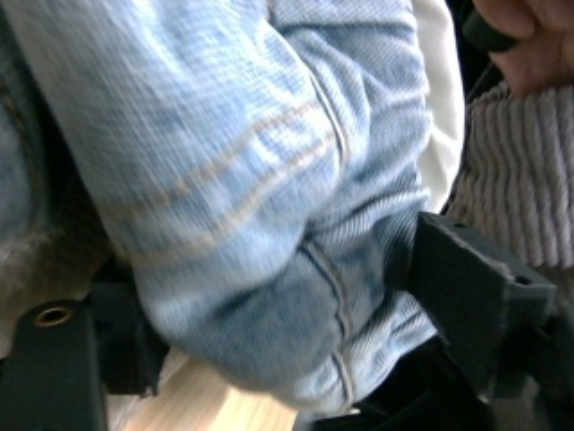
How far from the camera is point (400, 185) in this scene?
0.320 ft

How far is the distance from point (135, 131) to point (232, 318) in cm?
4.1

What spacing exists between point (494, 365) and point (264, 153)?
59 mm

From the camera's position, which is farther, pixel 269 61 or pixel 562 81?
pixel 562 81

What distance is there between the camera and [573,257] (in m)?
0.19

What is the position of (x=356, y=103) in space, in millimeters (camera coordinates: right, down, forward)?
(14, -24, 83)

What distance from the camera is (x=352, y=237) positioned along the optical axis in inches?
3.57

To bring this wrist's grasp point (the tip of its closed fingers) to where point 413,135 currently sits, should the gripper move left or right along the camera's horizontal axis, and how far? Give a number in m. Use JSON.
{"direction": "right", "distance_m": 0.027}

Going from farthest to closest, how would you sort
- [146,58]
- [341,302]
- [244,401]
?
[244,401] > [341,302] > [146,58]

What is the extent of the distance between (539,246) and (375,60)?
0.15 metres

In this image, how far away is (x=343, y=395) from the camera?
9.5 centimetres

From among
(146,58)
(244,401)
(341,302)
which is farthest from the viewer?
(244,401)

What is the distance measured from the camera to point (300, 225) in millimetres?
83

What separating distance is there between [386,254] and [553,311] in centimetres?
3.5

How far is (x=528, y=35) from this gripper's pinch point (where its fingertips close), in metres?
0.13

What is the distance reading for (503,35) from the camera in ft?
0.53

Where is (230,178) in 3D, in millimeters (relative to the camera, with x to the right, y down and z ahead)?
(-10, -7, 70)

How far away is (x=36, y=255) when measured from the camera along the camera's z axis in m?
0.09

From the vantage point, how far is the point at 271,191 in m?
0.07

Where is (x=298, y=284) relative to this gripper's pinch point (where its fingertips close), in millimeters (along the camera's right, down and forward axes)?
(-1, 8, -29)

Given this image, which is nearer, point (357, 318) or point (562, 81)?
point (357, 318)

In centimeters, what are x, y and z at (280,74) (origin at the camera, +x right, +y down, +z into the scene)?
(-0.1, -2.7, 7.4)

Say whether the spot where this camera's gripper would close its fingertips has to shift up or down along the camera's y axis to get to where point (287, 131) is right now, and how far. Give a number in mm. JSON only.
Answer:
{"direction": "up", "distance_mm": 23}

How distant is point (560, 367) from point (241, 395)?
3.98 inches

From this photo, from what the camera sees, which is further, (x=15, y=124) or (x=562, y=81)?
(x=562, y=81)

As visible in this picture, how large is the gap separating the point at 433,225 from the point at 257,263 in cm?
4.3

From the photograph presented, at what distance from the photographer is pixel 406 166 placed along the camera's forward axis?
0.316ft
